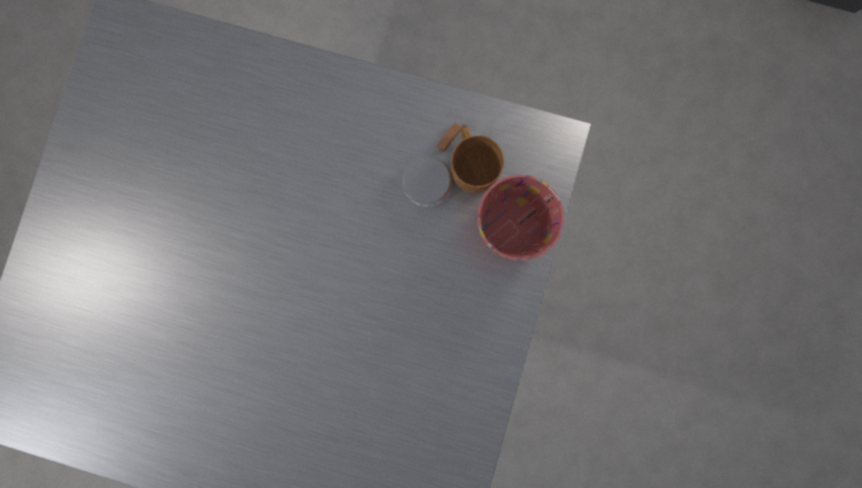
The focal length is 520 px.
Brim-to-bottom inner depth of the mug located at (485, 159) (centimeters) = 8.3 centimetres
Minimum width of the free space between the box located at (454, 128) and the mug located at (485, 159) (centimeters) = 1.2 centimetres
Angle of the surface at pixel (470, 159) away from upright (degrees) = 89°
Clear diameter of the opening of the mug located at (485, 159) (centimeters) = 8.1 centimetres
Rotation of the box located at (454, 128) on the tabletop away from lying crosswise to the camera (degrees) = 52°
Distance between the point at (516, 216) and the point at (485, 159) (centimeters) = 11.4 centimetres
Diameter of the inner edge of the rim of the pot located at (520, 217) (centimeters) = 12.5 centimetres
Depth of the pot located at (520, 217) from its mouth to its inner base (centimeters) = 10.9 centimetres
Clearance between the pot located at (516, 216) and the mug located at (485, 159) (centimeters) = 0.6 centimetres
